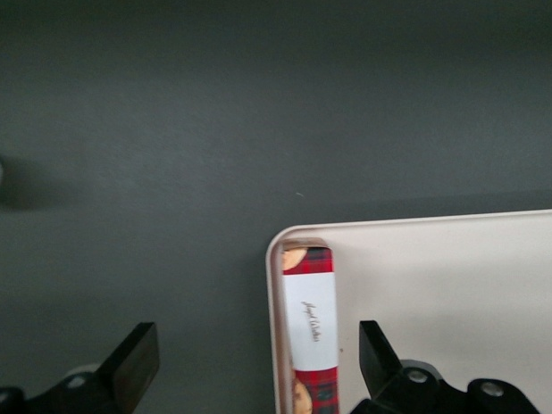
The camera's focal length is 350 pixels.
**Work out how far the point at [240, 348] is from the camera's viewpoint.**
33.7 cm.

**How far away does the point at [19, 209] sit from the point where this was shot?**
35.0 cm.

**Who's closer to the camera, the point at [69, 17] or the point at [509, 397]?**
The point at [509, 397].

